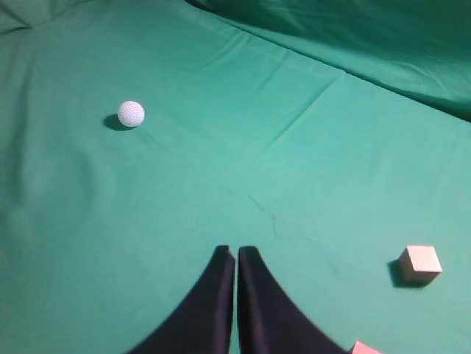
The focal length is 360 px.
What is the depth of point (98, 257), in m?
0.438
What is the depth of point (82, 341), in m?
0.372
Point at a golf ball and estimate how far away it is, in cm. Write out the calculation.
Location: (131, 113)
Edges: (118, 114), (144, 114)
Apparent size = 144 - 118 = 26 px
Physical size ≈ 4.0 cm
Depth = focal length · physical size / apparent size = 360 · 4.0 / 26 = 55.4 cm
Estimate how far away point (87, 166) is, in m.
0.541
